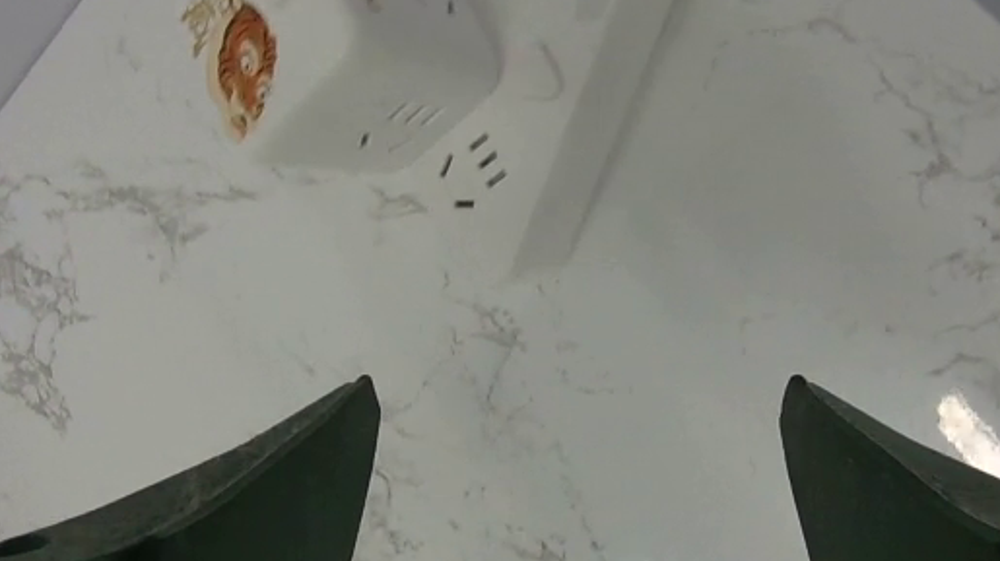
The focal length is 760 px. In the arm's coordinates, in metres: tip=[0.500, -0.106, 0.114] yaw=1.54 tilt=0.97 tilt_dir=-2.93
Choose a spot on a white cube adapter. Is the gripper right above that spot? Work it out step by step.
White cube adapter: at (348, 24)
Where the gripper would land: (681, 377)
Error right in the image ≈ -0.055 m
Error up in the image ≈ 0.083 m
Image right, in the arm's axes = (cos(yaw), sin(yaw)) = (cos(1.54), sin(1.54)) = (0.031, 1.000)
Image up, in the arm's axes = (-sin(yaw), cos(yaw)) = (-1.000, 0.031)
Move = error right * image right + error up * image up = -0.055 * (0.031, 1.000) + 0.083 * (-1.000, 0.031) = (-0.085, -0.052) m
Goal = tip + move = (0.500, -0.106) + (-0.085, -0.052) = (0.415, -0.158) m
Length of the move = sqrt((-0.085)^2 + (-0.052)^2) = 0.100 m
Lined up (within 0.02 m)? 0.100 >= 0.02, so no
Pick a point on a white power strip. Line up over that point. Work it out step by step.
White power strip: at (581, 24)
Where the gripper would land: (681, 377)
Error right in the image ≈ -0.016 m
Error up in the image ≈ 0.099 m
Image right, in the arm's axes = (cos(yaw), sin(yaw)) = (cos(1.54), sin(1.54)) = (0.031, 1.000)
Image up, in the arm's axes = (-sin(yaw), cos(yaw)) = (-1.000, 0.031)
Move = error right * image right + error up * image up = -0.016 * (0.031, 1.000) + 0.099 * (-1.000, 0.031) = (-0.099, -0.013) m
Goal = tip + move = (0.500, -0.106) + (-0.099, -0.013) = (0.401, -0.119) m
Length of the move = sqrt((-0.099)^2 + (-0.013)^2) = 0.100 m
Lined up to begin with (within 0.02 m)? 0.100 >= 0.02, so no
